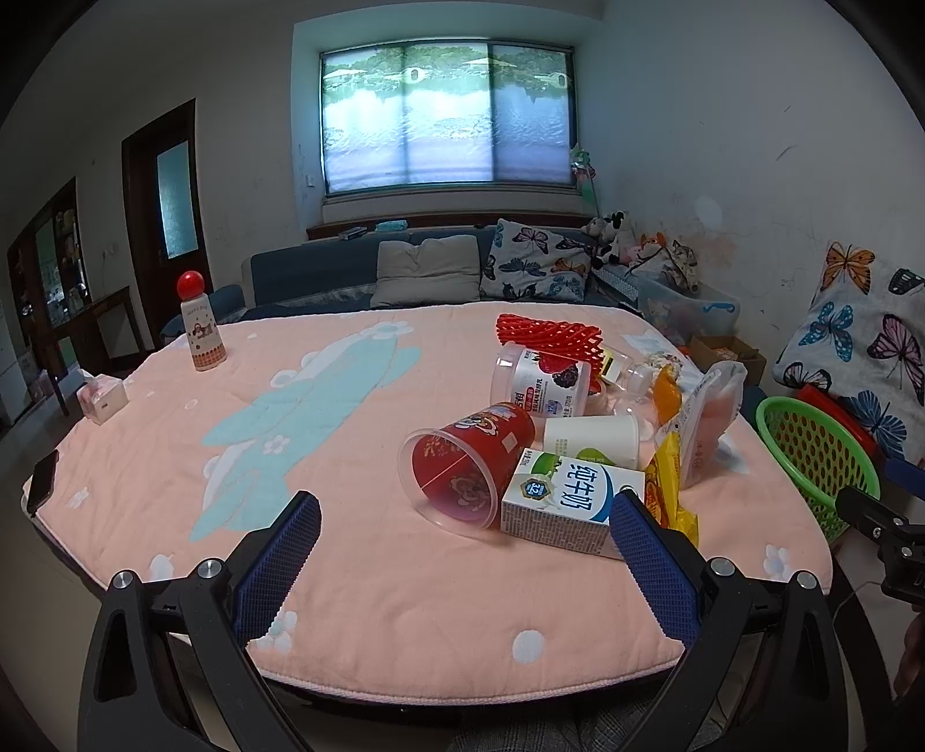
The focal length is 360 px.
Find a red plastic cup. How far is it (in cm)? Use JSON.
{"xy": [457, 468], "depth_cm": 32.7}
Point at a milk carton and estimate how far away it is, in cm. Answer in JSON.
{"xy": [557, 500], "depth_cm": 24.8}
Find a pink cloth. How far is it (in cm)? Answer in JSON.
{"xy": [399, 609], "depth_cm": 21.6}
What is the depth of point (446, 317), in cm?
71.4
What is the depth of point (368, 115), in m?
2.13
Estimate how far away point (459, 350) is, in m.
0.57
